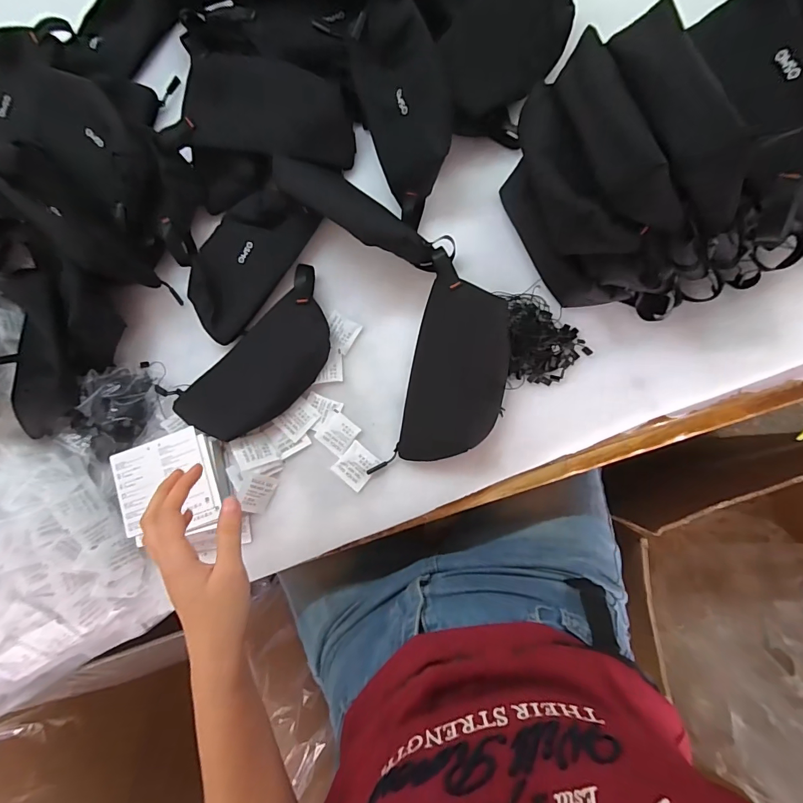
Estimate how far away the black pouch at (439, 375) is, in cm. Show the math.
Endpoints: (440, 247), (373, 473)
True size: about 24.7 cm
Apparent size = sqrt((440 - 373)^2 + (473 - 247)^2) = 236 px
Focal length: about 410 px
Depth = focal length * true size / apparent size = 410 * 24.7 / 236 = 42.9 cm
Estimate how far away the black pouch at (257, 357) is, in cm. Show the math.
Endpoints: (313, 267), (179, 416)
True size: about 22.1 cm
Apparent size = sqrt((313 - 179)^2 + (416 - 267)^2) = 200 px
Depth = focal length * true size / apparent size = 410 * 22.1 / 200 = 45.3 cm
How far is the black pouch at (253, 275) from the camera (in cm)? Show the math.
Endpoints: (298, 205), (206, 331)
True size: about 18.5 cm
Apparent size = sqrt((298 - 206)^2 + (331 - 205)^2) = 156 px
Depth = focal length * true size / apparent size = 410 * 18.5 / 156 = 48.6 cm
